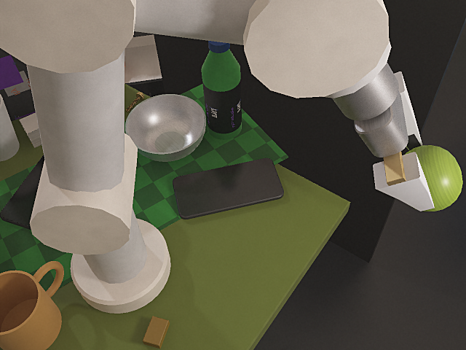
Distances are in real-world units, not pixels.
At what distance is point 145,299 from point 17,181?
303 mm

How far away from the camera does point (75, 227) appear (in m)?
0.502

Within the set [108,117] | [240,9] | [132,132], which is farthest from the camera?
[132,132]

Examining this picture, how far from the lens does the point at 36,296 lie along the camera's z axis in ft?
2.168

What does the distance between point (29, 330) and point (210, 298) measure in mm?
220

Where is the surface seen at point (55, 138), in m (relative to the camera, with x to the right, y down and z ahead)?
(-0.149, -0.030, 0.425)

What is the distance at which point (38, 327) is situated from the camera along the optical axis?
592 mm

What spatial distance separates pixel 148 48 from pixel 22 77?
3.548 feet

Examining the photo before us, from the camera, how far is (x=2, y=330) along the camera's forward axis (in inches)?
25.29

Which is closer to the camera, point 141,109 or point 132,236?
point 132,236

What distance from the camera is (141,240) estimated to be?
63.0cm

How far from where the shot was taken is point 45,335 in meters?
0.612

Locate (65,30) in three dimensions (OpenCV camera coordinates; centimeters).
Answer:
(-10.4, -9.0, 31.6)

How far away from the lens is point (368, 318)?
135.6 cm

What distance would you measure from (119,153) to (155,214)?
0.927 ft

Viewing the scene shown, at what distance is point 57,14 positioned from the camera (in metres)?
0.307

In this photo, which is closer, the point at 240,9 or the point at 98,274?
the point at 240,9
